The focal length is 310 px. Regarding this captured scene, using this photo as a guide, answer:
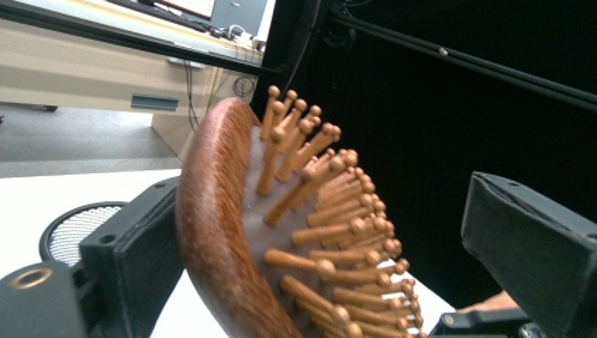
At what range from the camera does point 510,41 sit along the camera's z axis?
975mm

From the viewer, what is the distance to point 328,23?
54.98 inches

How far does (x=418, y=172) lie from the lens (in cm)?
124.1

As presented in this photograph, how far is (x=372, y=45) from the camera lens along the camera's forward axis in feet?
4.39

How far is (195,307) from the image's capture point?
0.31 m

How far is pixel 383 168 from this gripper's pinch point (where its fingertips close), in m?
1.29

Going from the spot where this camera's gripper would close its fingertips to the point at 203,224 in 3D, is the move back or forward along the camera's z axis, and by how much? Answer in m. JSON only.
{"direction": "back", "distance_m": 0.051}

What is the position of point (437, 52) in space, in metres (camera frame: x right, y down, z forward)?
(0.489, -0.412, 1.078)

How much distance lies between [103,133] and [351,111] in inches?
55.57

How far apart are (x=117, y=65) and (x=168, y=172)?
3.148 ft

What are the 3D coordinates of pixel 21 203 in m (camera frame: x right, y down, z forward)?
(-0.330, 0.041, 0.360)

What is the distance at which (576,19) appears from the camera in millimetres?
872

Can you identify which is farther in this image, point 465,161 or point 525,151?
point 465,161

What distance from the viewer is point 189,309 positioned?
1.012 ft

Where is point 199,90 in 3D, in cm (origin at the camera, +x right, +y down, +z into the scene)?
(-50.4, -39.3, 153.5)

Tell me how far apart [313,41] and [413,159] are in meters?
0.70

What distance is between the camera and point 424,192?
1227 millimetres

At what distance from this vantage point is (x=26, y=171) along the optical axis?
4.172ft

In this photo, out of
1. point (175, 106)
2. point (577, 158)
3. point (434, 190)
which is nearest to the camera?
point (577, 158)

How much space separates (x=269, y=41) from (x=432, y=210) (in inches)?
39.07

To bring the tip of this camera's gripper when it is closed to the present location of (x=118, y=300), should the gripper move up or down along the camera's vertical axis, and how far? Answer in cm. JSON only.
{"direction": "down", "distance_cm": 1.7}

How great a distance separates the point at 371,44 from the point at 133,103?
1101 millimetres

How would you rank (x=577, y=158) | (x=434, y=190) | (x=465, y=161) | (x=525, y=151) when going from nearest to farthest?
(x=577, y=158) → (x=525, y=151) → (x=465, y=161) → (x=434, y=190)

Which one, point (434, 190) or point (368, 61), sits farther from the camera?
point (368, 61)

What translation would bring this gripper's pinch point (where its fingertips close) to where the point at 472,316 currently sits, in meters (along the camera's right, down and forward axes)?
(0.091, 0.078, 0.062)

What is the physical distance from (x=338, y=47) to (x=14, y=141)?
1573mm

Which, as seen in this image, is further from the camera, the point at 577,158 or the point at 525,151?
the point at 525,151
